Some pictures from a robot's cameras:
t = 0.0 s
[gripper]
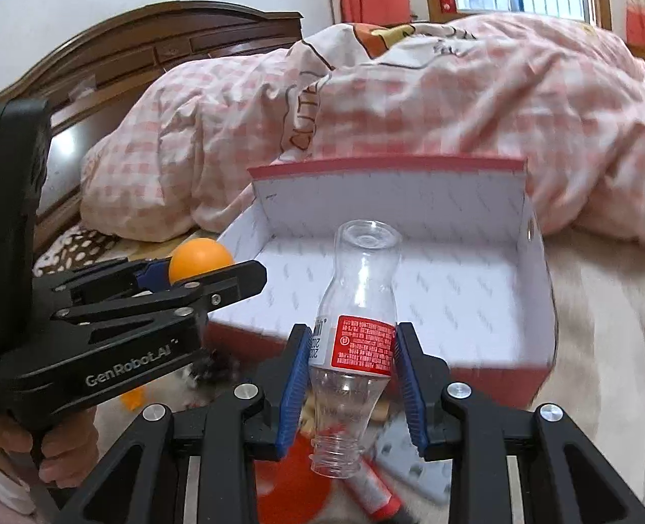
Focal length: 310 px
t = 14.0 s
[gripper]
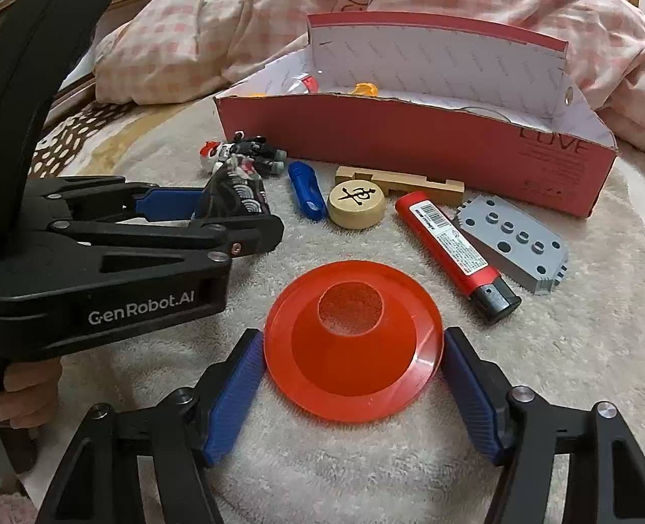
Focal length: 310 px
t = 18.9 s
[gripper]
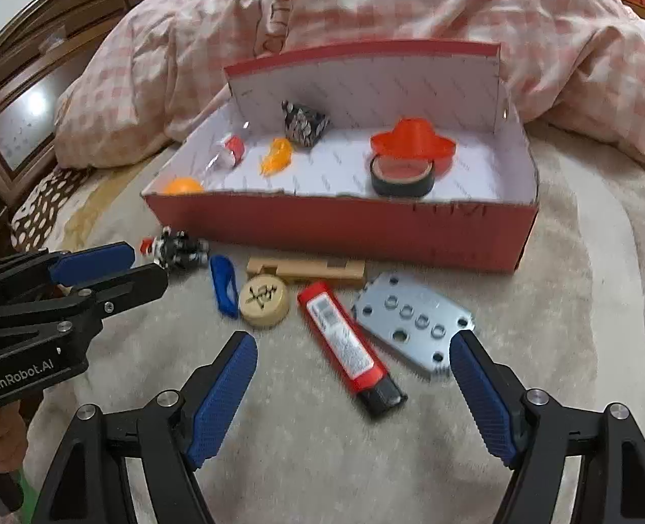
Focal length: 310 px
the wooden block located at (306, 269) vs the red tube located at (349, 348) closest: The red tube.
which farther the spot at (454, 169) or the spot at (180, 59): The spot at (180, 59).
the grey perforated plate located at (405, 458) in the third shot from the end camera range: 148 millimeters.
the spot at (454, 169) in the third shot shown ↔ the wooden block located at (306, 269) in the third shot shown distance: 140 millimeters.
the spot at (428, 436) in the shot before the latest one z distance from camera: 91 millimeters.
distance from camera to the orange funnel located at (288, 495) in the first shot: 138 millimeters.
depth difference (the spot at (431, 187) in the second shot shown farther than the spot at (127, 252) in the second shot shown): 83 millimeters.
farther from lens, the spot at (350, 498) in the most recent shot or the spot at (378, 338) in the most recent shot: The spot at (378, 338) in the most recent shot.
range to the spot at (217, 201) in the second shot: 147 millimeters.
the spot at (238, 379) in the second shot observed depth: 90 millimeters.
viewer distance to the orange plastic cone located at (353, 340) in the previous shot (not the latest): 96 millimeters.
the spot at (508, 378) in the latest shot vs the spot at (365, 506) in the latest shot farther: The spot at (365, 506) in the latest shot.
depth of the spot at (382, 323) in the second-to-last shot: 99 millimeters.
